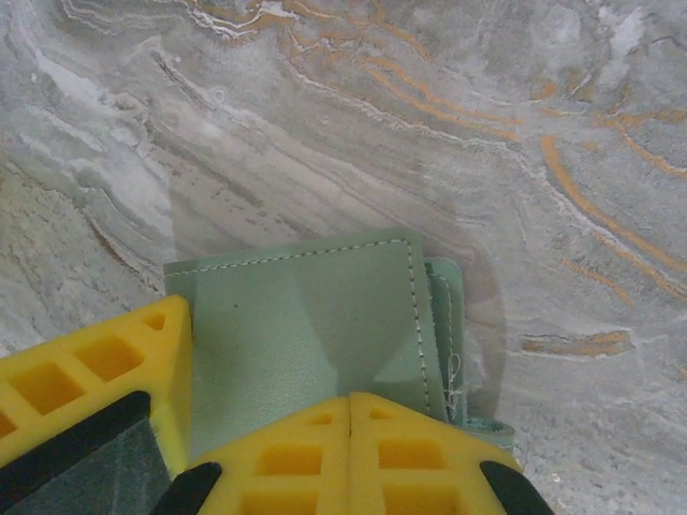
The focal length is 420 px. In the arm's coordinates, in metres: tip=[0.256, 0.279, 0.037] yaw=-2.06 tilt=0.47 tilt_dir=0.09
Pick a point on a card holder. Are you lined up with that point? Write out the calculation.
Card holder: at (311, 322)
Spot straight below the gripper: (371, 383)
Offset right in the image: about -0.010 m
Offset up in the image: about 0.019 m
Image right, in the arm's axes = (cos(yaw), sin(yaw)) = (cos(-2.06), sin(-2.06)) = (-0.470, -0.883)
Image up, in the arm's axes = (-sin(yaw), cos(yaw)) = (0.883, -0.470)
Move = offset right * image right + offset up * image up = -0.010 * (-0.470, -0.883) + 0.019 * (0.883, -0.470) = (0.021, 0.000) m
Target = tip + move = (0.256, 0.279) + (0.021, 0.000) = (0.277, 0.279) m
Length of the move = sqrt(0.021^2 + 0.000^2) = 0.021 m
Lined up (within 0.02 m)? 0.021 >= 0.02, so no
